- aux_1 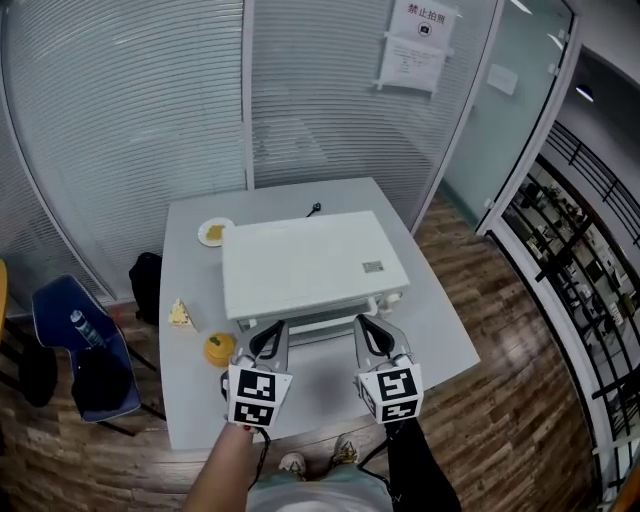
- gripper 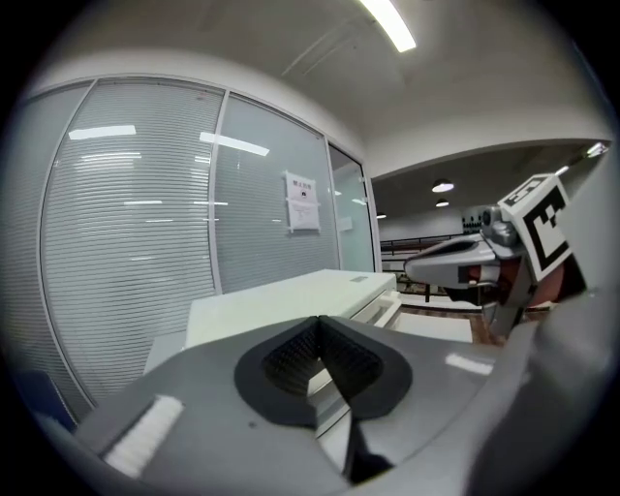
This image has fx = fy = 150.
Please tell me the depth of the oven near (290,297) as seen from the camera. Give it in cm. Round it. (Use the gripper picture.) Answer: Close to 26 cm.
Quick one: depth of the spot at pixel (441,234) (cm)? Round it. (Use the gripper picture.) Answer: It's 446 cm away.
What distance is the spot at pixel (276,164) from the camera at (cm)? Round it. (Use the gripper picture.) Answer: It's 100 cm away.
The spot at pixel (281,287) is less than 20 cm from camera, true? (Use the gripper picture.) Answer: No.
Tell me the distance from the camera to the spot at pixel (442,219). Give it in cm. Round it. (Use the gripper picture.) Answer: Roughly 435 cm from the viewpoint.
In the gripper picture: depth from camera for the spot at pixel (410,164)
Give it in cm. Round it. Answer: Approximately 167 cm.
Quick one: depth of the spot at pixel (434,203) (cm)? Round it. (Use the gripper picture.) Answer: Roughly 448 cm from the viewpoint.
